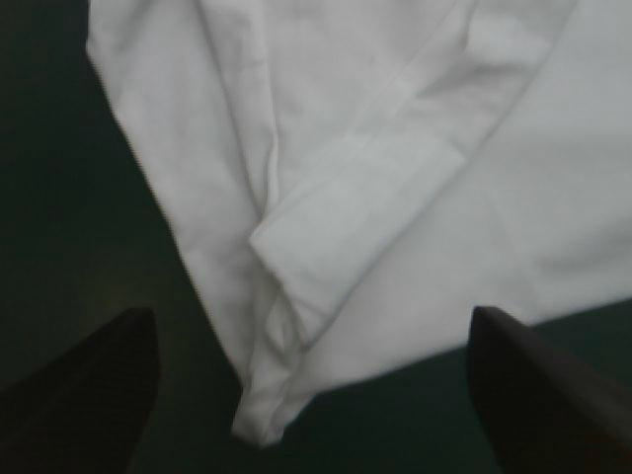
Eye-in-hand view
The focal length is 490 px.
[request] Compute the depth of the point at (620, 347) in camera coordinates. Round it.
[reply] The camera is 23 centimetres from the point at (620, 347).
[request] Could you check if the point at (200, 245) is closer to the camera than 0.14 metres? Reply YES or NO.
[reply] NO.
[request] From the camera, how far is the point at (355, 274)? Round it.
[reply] The depth is 22 centimetres.
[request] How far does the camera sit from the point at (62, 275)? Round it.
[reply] 22 centimetres, roughly.
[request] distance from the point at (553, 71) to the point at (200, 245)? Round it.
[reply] Approximately 17 centimetres.
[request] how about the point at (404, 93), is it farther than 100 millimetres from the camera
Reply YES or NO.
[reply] YES.
